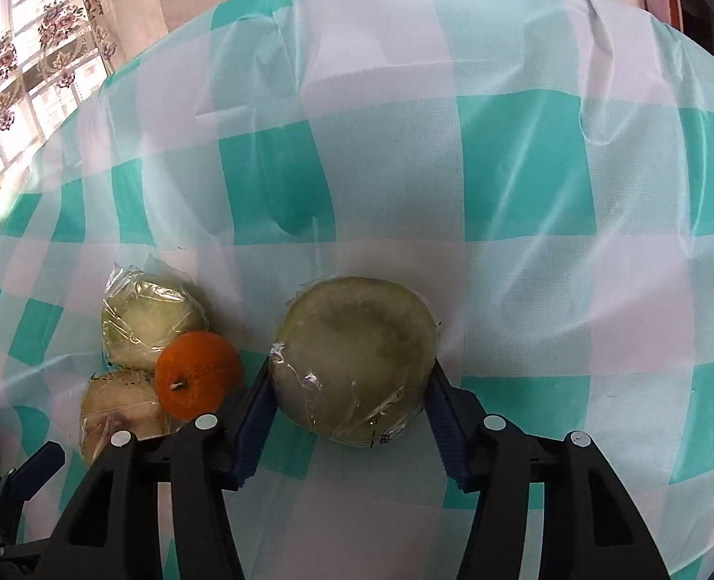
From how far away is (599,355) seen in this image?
3.66 inches

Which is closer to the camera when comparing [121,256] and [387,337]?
[387,337]

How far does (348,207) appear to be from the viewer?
0.410 ft

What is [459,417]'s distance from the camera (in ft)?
0.260

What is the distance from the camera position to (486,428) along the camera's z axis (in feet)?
0.235

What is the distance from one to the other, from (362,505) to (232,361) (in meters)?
0.082

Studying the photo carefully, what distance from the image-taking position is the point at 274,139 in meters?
0.116

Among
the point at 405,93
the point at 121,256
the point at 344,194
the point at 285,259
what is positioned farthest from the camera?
the point at 121,256

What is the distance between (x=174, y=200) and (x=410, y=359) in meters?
0.140

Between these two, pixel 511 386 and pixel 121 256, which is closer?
pixel 511 386

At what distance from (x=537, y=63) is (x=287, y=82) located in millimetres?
100

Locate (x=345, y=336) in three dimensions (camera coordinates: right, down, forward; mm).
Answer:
(-4, 15, 100)

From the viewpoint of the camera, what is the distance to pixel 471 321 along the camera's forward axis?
0.379 ft

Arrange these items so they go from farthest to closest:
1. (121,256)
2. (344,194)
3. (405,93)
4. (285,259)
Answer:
(121,256) > (285,259) > (344,194) > (405,93)

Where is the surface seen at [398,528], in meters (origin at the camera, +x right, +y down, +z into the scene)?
(0.017, 0.095, 0.093)

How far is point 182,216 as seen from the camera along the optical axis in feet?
0.460

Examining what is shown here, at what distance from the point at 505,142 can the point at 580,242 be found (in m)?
0.048

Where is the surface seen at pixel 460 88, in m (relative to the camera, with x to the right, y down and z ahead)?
(0.039, -0.074, 0.090)

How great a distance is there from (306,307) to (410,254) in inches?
1.82

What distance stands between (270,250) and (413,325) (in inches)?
3.18

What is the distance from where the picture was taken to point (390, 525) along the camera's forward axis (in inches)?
3.71

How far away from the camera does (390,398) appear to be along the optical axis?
3.90 inches

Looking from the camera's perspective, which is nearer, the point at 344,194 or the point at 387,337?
the point at 387,337
